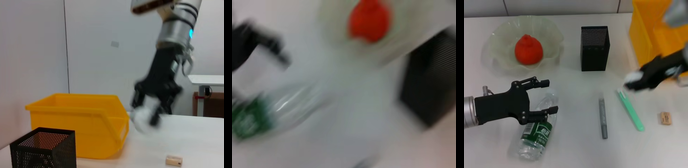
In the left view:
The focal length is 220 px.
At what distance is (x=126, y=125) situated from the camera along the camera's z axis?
54.7cm

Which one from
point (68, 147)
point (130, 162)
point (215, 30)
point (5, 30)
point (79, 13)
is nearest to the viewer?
point (68, 147)

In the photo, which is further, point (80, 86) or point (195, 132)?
point (80, 86)

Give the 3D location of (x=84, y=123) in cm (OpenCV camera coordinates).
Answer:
(-5.9, 8.7, 46.8)

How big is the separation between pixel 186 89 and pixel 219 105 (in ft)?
1.430

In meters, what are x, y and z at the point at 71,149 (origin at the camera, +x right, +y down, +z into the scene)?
(-0.065, 0.107, 0.353)

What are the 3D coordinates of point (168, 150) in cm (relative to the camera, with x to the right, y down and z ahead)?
(13.4, 16.0, 52.0)

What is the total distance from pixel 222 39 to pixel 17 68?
93.09 inches

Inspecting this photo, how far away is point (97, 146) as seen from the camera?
1.559 ft

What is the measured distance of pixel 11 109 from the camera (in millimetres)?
588

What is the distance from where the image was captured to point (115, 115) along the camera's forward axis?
583mm

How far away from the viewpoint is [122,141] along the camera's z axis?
48.1 cm

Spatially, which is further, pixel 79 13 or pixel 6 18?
pixel 79 13

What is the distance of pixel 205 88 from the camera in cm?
214.3

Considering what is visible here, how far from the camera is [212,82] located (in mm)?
1880

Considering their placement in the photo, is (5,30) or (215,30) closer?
(5,30)

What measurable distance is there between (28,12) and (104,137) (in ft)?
1.453

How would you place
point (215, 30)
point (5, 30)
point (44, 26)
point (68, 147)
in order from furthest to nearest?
point (215, 30), point (44, 26), point (5, 30), point (68, 147)

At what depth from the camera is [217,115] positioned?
224.1 centimetres

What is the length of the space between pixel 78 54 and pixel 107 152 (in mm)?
503

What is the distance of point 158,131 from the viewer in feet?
2.103

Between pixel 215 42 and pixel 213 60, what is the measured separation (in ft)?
0.665

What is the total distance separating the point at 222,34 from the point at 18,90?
7.795ft
